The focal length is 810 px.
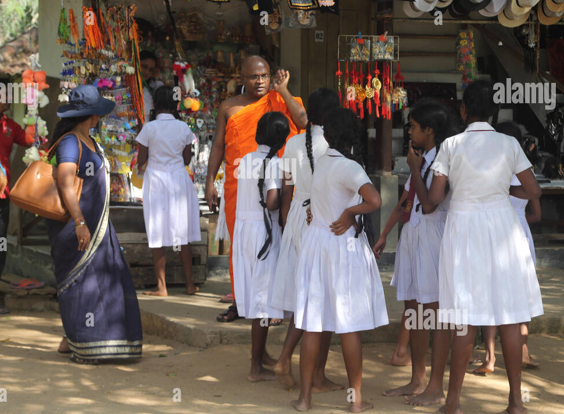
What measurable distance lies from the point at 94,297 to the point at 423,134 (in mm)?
2485

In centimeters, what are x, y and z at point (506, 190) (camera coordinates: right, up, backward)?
(124, 9, -446)

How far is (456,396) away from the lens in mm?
4520

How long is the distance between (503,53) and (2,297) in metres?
7.40

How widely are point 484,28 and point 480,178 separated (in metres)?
7.47

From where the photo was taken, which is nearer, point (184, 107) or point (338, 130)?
point (338, 130)

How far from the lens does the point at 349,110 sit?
4.58 meters

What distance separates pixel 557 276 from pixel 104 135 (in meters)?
5.05

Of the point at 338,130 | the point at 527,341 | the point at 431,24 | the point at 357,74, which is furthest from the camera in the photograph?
the point at 431,24

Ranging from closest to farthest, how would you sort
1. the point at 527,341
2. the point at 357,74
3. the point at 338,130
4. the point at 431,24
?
the point at 338,130 < the point at 527,341 < the point at 357,74 < the point at 431,24

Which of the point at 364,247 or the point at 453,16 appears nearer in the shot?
the point at 364,247

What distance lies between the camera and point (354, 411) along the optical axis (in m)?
4.57

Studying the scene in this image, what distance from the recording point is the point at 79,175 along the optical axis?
5372 mm

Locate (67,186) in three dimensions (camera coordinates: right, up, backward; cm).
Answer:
(-141, 13, -524)

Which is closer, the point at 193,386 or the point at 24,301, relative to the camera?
the point at 193,386

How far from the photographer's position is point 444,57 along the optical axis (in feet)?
36.7

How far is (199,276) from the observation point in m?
7.83

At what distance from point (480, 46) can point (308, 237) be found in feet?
25.9

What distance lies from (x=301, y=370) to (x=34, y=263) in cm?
481

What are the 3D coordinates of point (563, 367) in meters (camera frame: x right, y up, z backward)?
(1.98, -1.14, -5.75)

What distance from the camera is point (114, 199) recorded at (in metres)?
8.61

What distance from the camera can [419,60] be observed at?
1109cm

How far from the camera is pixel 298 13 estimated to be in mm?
7926
